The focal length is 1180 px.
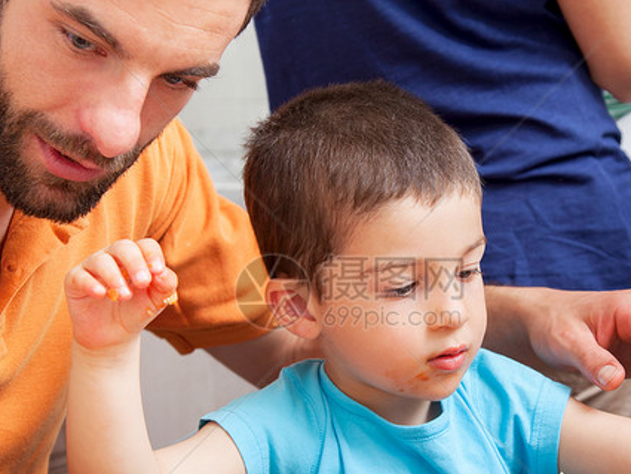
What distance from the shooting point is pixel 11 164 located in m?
1.03

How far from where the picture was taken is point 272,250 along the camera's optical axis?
1141 mm

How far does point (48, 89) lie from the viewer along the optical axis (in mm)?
975

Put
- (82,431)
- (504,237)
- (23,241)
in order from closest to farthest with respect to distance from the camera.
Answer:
(82,431), (23,241), (504,237)

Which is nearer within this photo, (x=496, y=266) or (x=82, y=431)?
(x=82, y=431)

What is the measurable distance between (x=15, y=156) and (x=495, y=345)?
0.56 m

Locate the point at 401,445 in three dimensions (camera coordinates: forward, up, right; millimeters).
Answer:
(1054, -188, 78)

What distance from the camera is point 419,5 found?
1279 mm

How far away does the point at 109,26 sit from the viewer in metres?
0.92

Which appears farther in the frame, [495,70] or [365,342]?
[495,70]

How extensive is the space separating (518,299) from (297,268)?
0.29 meters

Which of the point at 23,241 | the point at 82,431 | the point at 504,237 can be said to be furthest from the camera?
the point at 504,237

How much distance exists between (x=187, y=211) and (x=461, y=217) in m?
0.41

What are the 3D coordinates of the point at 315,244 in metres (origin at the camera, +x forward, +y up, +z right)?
(1.05, -0.01, 0.00)

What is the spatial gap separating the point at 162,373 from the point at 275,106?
1.19 feet

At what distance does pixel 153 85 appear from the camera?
98 centimetres

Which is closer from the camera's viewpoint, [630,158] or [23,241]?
[23,241]

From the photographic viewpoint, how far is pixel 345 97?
1087mm

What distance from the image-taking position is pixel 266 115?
3.72ft

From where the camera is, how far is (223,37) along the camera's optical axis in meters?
0.98

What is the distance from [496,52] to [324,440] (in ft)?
1.59

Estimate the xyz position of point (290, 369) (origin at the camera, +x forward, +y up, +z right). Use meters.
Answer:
(1.12, -0.13, -0.02)

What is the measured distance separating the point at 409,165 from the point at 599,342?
0.95 ft
